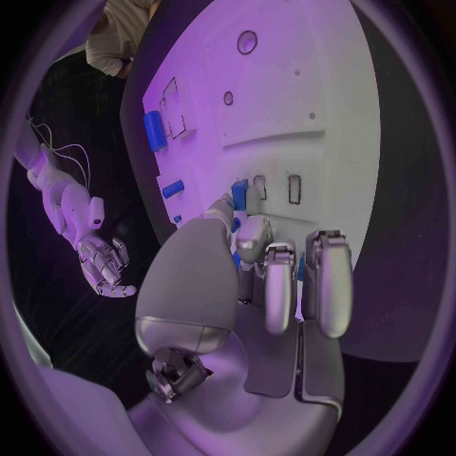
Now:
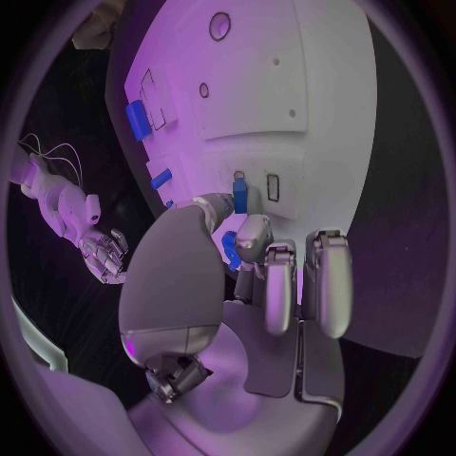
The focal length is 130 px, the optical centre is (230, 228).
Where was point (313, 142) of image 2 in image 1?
[331, 142]
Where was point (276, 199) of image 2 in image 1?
[298, 202]
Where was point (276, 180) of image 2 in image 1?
[298, 180]
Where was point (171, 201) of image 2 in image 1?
[179, 216]
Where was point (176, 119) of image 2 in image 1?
[195, 129]
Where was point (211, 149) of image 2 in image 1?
[230, 157]
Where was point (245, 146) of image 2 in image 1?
[266, 151]
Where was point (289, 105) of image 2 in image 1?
[309, 109]
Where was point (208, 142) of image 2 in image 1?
[227, 149]
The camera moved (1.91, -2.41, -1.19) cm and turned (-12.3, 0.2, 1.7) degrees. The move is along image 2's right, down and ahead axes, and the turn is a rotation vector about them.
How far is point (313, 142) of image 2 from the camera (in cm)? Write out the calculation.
Match in image 1: (331, 142)
Lens distortion: too large to triangulate
Estimated depth ~ 7.8 cm
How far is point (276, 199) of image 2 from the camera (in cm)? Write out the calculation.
Match in image 1: (298, 202)
Lens distortion: too large to triangulate
Estimated depth ~ 12.1 cm
